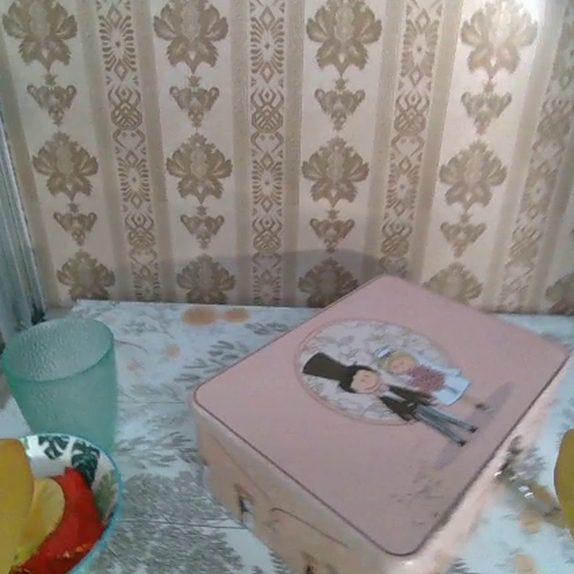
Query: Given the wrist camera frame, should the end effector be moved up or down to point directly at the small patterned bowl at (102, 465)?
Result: down
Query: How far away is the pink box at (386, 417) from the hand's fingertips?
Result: 263 millimeters
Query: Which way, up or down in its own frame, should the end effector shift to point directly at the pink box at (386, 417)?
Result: down
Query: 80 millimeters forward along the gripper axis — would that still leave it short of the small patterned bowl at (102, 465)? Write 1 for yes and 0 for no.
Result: 1
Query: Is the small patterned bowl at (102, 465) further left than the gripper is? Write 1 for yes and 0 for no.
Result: 1
